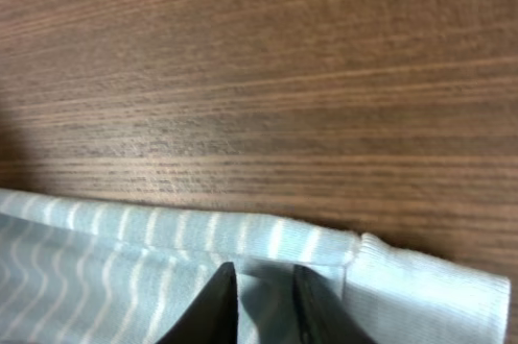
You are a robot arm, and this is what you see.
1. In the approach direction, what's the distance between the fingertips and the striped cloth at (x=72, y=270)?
2.6 centimeters.
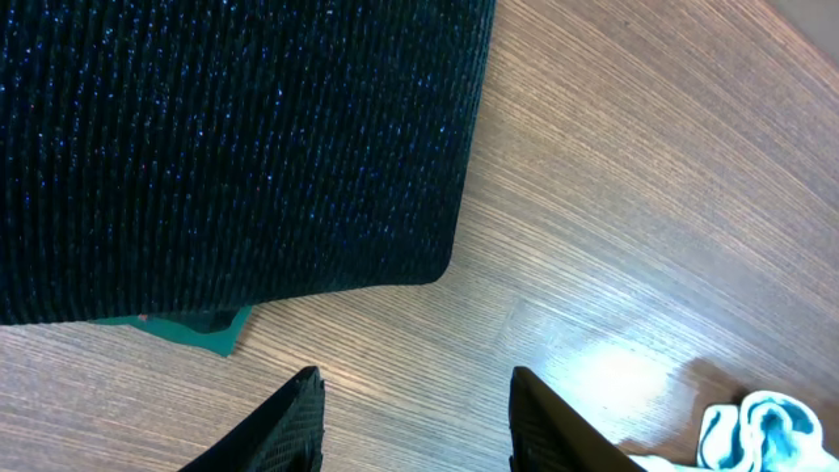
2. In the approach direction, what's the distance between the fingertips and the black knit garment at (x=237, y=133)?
3.2 centimeters.
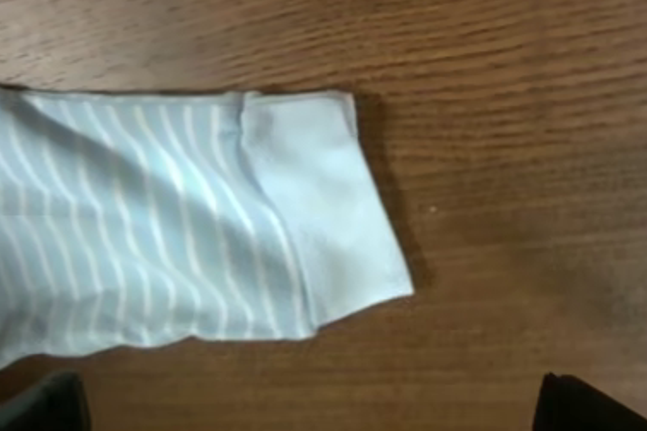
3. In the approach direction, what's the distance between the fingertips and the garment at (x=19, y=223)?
10.8 centimeters.
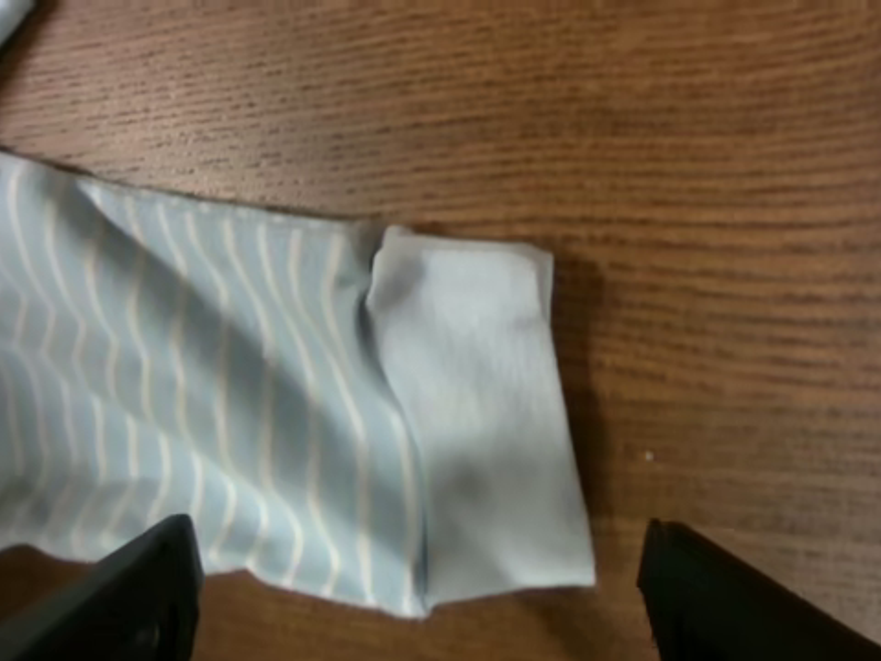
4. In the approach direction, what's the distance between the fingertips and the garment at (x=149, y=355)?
5.7 centimeters.
